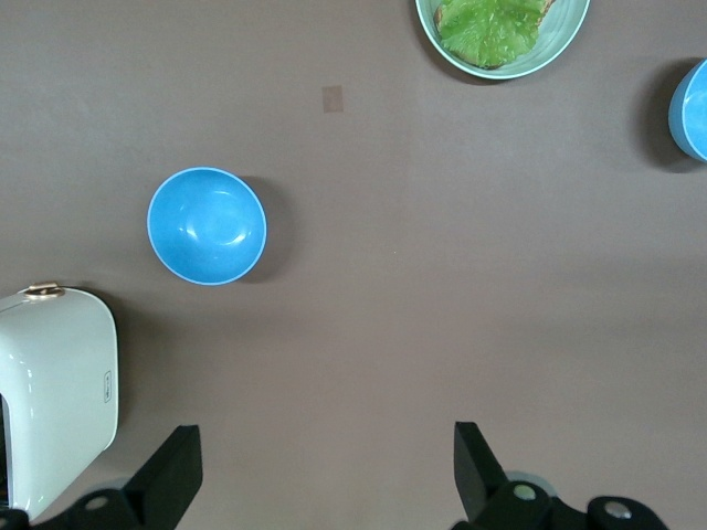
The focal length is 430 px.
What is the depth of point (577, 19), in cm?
47.7
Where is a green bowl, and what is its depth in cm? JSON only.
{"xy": [560, 24], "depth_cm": 48.7}
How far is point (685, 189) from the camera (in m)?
0.54
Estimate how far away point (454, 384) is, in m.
0.59
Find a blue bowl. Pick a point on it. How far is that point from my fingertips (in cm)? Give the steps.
Where the fingertips would meet: at (330, 431), depth ≈ 16.4 cm
Blue bowl: at (207, 226), depth ≈ 52.7 cm
Ahead = object depth - fingertip depth = 52.7 - 16.4 = 36.3 cm
Right of the fingertips ≈ -17.4 cm
Down from the fingertips ≈ -11.5 cm
Straight-line distance = sqrt(ahead^2 + right^2 + down^2) = sqrt(36.3^2 + (-17.4)^2 + (-11.5)^2) = 41.9 cm
